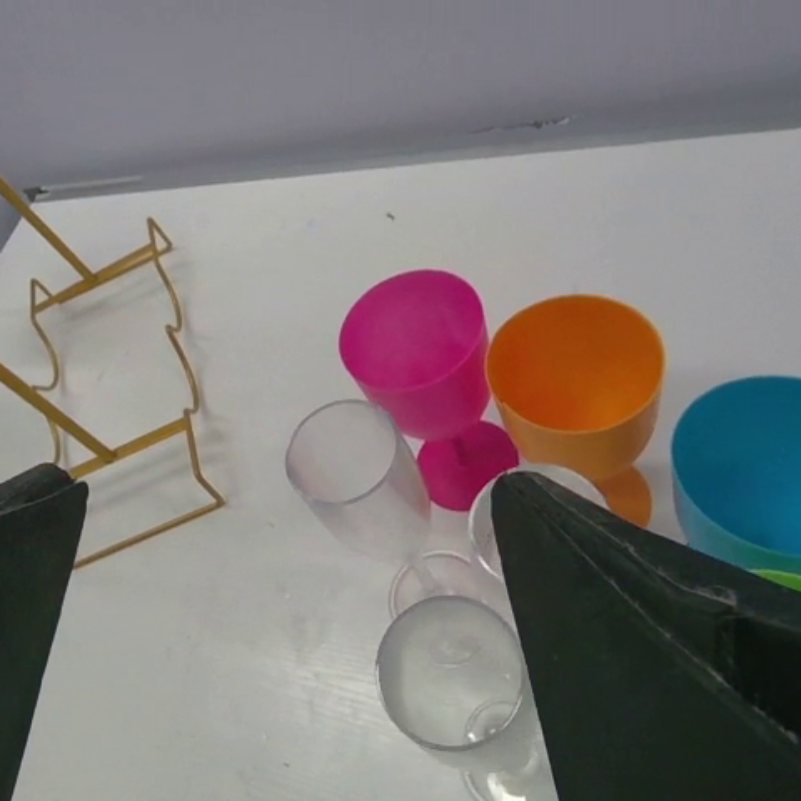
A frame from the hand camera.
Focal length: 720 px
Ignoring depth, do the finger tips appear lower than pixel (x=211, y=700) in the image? no
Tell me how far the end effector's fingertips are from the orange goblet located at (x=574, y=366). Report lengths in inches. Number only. 11.7
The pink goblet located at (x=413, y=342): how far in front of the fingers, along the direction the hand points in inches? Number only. 9.3
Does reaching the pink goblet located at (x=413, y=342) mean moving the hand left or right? right
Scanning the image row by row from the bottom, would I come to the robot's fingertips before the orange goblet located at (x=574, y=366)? yes
